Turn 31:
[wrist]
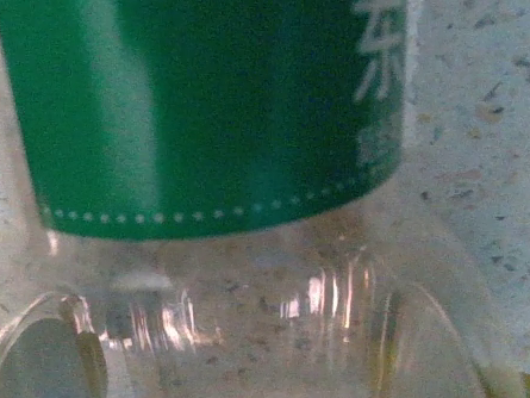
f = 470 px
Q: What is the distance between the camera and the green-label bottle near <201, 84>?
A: approx. 7.3 cm
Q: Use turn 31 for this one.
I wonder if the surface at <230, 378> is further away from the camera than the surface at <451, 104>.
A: yep
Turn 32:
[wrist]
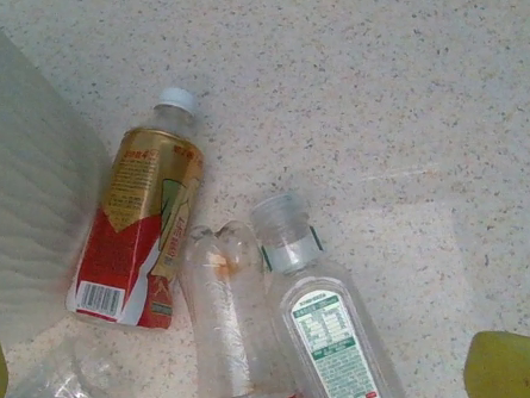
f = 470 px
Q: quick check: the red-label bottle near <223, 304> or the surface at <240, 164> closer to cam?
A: the red-label bottle near <223, 304>
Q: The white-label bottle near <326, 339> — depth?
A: approx. 28.3 cm
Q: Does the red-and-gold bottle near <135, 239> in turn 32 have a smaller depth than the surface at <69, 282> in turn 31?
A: nope
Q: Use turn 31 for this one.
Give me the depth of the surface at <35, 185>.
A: approx. 8.4 cm
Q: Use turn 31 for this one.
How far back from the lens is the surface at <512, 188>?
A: approx. 8.5 cm
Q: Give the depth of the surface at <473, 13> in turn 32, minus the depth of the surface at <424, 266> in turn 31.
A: 29.8 cm
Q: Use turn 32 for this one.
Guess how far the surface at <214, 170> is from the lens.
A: approx. 38.2 cm
